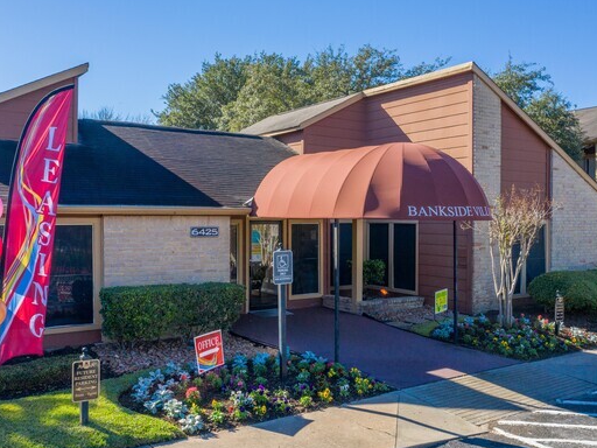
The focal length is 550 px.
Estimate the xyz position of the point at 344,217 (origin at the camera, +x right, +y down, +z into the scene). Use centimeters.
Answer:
(82, -12, 982)

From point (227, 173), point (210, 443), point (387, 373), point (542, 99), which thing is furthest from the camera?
point (542, 99)

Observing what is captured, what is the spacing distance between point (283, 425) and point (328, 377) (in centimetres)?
180

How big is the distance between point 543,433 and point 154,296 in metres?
6.71

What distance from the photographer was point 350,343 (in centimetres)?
1106

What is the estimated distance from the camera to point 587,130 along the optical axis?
27937 millimetres

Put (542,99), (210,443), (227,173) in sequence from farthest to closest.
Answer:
(542,99)
(227,173)
(210,443)

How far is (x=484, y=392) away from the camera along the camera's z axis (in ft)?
28.1

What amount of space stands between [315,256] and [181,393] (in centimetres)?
780

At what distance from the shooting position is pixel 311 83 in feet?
112

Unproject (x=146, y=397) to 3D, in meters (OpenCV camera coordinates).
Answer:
(-2.10, 2.39, 7.50)

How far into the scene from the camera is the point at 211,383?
8.01 meters

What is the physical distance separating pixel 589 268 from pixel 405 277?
6.05 meters

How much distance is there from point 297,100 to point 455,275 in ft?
74.4

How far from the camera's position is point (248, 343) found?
431 inches

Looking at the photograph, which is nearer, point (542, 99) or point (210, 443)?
point (210, 443)

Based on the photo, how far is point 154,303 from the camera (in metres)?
10.1

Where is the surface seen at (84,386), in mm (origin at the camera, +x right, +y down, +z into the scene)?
(-2515, 1911, 6367)

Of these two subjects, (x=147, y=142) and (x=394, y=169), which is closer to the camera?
(x=394, y=169)

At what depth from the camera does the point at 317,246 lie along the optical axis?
49.5ft

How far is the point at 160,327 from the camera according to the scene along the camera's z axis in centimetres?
1018

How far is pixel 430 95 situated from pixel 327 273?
567cm

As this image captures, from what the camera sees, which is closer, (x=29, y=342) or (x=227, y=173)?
(x=29, y=342)
